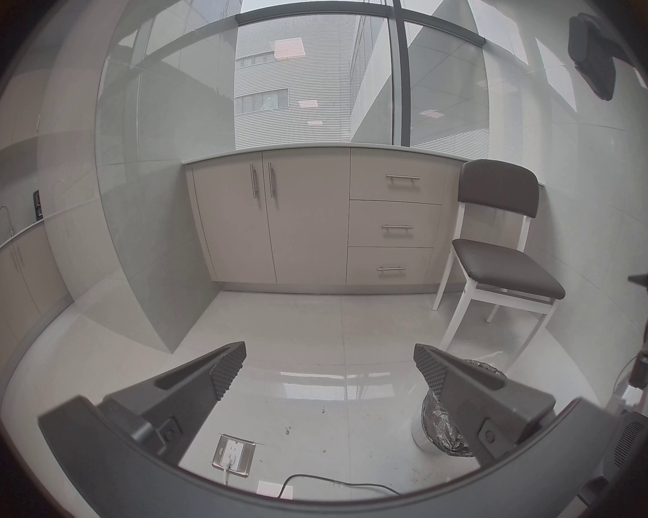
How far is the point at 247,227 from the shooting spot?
83.9 cm

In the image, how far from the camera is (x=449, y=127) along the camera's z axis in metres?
0.956

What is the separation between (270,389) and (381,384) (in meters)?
0.402

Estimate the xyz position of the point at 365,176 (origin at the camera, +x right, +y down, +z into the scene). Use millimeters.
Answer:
(174, -348, 720)

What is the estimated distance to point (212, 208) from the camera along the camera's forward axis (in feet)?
2.617

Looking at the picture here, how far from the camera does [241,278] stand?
97.5 centimetres

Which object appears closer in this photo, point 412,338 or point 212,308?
point 412,338

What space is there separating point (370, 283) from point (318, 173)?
61.5 centimetres

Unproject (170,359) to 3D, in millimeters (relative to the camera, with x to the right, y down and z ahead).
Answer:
(-689, 451, 597)

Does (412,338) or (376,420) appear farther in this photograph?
(412,338)

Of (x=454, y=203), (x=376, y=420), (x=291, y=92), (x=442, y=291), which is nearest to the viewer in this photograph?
(x=376, y=420)

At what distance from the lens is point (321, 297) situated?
1048 millimetres

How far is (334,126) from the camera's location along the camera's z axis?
1.058m

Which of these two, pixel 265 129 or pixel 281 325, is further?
pixel 265 129

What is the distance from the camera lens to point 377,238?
845 millimetres

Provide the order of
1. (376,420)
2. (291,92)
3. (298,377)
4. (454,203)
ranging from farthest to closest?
(291,92) → (454,203) → (298,377) → (376,420)

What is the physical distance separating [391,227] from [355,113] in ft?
2.773

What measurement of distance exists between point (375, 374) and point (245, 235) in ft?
2.780

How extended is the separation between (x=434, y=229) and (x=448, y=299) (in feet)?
1.625

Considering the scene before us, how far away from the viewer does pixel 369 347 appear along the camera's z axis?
0.723 metres

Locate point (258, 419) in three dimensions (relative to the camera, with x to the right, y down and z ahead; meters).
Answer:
(-0.212, 0.520, 0.452)

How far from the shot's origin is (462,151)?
1021 mm

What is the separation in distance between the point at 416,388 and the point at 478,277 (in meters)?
0.451
